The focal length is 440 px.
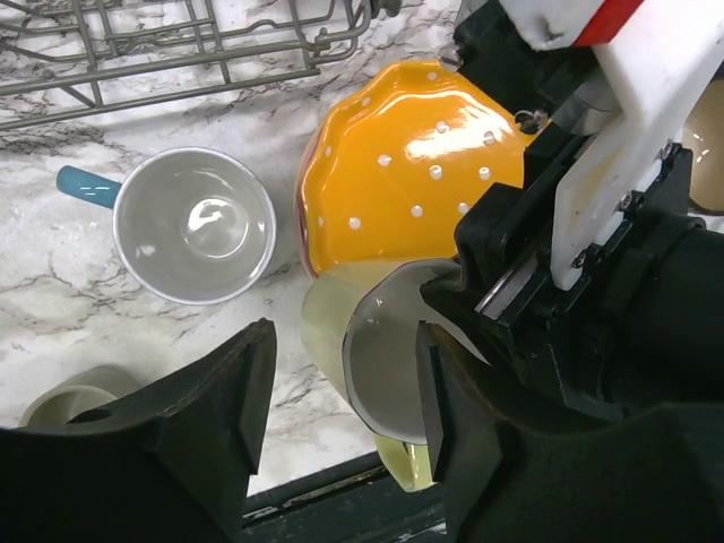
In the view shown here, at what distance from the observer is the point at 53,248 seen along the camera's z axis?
0.307m

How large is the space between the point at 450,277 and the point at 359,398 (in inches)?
2.51

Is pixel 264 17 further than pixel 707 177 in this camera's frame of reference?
No

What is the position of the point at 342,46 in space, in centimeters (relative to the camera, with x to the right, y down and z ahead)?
(-1.8, -17.6, 33.7)

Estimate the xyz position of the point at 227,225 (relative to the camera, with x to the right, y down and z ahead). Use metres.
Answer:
(-0.101, -0.038, 0.324)

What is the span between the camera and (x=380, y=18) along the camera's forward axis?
341 mm

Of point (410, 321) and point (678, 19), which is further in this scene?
point (410, 321)

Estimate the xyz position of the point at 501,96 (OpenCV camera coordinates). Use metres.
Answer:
(0.025, -0.033, 0.080)

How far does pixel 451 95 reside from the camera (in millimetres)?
307

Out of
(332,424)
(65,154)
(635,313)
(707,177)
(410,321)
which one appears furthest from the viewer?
(707,177)

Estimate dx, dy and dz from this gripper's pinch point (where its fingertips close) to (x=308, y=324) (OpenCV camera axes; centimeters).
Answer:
(-2.4, 0.7, 9.1)

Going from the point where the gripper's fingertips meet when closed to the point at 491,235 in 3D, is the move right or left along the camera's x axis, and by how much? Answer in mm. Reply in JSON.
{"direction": "right", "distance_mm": 39}

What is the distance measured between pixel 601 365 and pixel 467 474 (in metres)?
0.057

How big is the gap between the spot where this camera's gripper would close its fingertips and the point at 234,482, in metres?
0.058

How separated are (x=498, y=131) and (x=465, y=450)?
0.281m

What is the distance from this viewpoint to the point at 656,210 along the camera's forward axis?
0.121m

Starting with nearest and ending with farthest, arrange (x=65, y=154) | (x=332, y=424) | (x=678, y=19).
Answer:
(x=678, y=19) → (x=65, y=154) → (x=332, y=424)

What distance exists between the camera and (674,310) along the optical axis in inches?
4.14

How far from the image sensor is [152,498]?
0.066m

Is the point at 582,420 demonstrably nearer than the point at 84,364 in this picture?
Yes

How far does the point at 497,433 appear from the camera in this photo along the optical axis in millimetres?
65

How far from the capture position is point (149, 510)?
2.60 inches

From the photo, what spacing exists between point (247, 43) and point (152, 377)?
0.841 feet

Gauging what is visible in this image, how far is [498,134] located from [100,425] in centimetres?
31.4

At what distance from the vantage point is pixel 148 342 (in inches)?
12.89

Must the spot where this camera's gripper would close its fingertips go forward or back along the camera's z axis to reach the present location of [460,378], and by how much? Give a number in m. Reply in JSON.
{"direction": "back", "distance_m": 0.055}

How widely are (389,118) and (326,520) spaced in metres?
0.329
